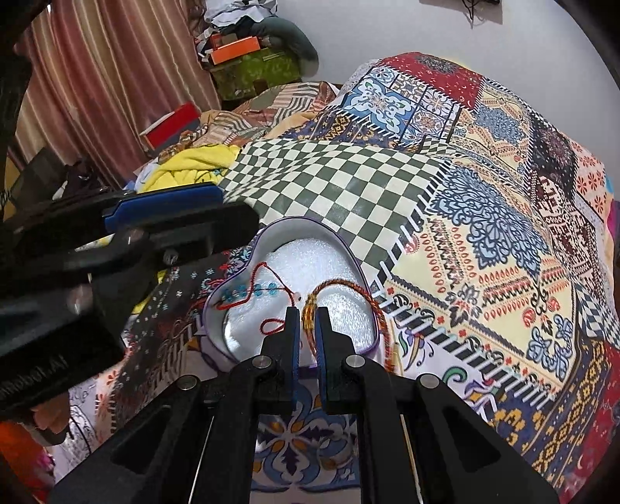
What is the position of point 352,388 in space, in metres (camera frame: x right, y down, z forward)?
(0.016, 0.042, 0.068)

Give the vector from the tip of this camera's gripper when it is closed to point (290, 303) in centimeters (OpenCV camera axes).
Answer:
(-0.8, -0.9, 0.9)

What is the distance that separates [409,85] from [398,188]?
38.4 cm

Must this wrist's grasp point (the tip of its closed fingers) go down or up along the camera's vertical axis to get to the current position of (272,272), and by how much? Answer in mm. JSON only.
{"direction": "up", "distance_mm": 26}

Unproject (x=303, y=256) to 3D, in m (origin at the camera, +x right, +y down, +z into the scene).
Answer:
(0.001, 0.000, 0.156)

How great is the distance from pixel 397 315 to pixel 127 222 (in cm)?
15.9

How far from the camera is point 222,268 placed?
19.0 cm

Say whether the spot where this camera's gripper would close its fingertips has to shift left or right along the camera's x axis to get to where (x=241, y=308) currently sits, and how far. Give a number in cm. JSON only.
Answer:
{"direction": "left", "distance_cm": 3.9}

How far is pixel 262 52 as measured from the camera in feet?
3.28

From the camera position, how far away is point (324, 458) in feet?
0.34

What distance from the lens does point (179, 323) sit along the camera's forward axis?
0.557 feet

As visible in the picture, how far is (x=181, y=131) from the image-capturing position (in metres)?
0.88

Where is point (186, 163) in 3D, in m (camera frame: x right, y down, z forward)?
(-0.208, -0.169, 0.373)

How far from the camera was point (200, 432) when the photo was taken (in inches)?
2.07

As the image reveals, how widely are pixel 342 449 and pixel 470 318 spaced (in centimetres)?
11.0

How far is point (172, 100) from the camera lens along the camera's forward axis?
3.938 ft

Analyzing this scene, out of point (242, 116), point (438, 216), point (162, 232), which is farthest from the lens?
point (242, 116)

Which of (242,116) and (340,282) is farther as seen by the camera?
(242,116)

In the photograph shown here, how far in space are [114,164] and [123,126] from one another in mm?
261

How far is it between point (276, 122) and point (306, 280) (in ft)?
2.48

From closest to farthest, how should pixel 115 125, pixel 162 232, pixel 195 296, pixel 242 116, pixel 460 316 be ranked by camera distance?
1. pixel 162 232
2. pixel 460 316
3. pixel 195 296
4. pixel 242 116
5. pixel 115 125

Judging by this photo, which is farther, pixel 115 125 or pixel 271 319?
pixel 115 125

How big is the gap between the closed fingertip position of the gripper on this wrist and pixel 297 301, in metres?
0.01

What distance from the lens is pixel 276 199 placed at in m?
0.19

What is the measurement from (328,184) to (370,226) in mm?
51

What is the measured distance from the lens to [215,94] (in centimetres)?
132.2

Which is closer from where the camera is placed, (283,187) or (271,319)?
(271,319)
